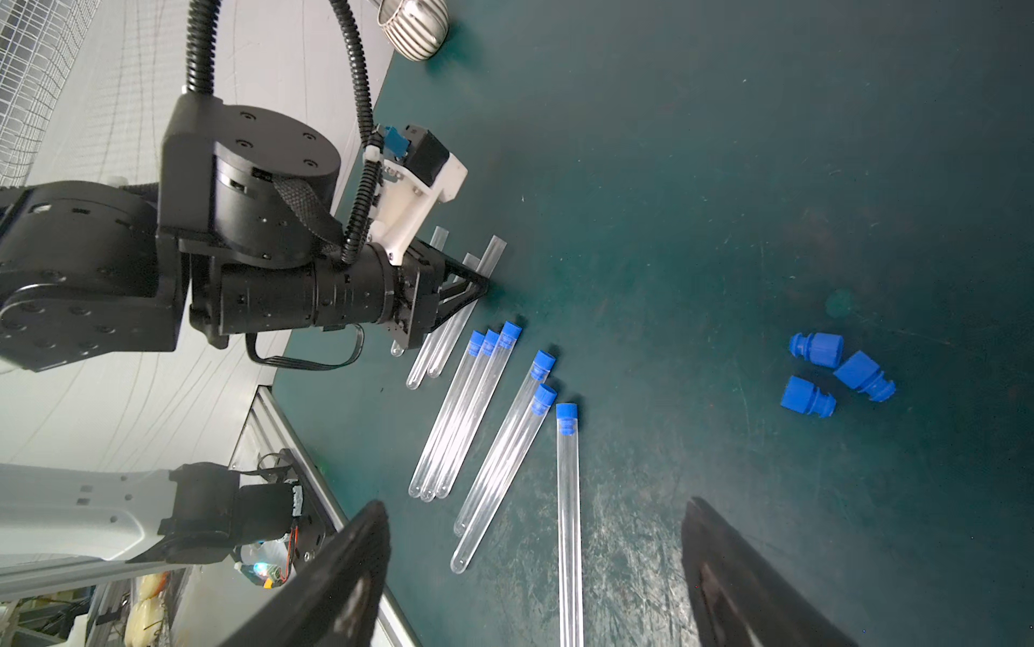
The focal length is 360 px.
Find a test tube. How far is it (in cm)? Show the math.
Location: (543, 398)
Endpoints: (453, 571), (549, 387)
Size in pixels = √((549 - 453)² + (571 - 387)²) = 208 px
True size ≈ 16.7 cm
Depth = focal length · true size / size in pixels = 360 · 16.7 / 208 = 28.9 cm
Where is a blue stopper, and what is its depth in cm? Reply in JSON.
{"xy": [859, 373], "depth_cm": 17.3}
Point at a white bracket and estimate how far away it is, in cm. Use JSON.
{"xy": [407, 196], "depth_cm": 25.3}
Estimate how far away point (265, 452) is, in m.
0.588
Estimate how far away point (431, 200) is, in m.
0.259
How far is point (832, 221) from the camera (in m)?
0.204
